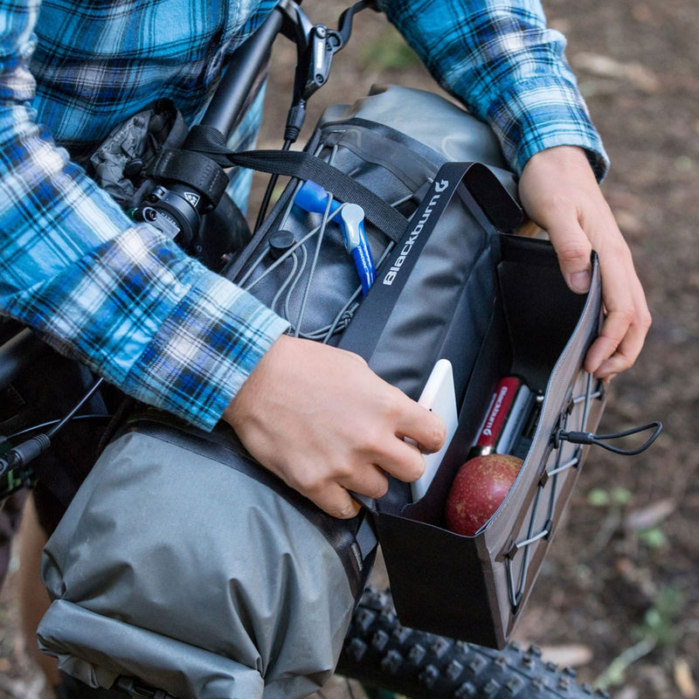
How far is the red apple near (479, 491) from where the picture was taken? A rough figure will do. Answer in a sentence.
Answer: It's 99 centimetres away.
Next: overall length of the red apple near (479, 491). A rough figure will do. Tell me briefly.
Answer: 8 centimetres, roughly.
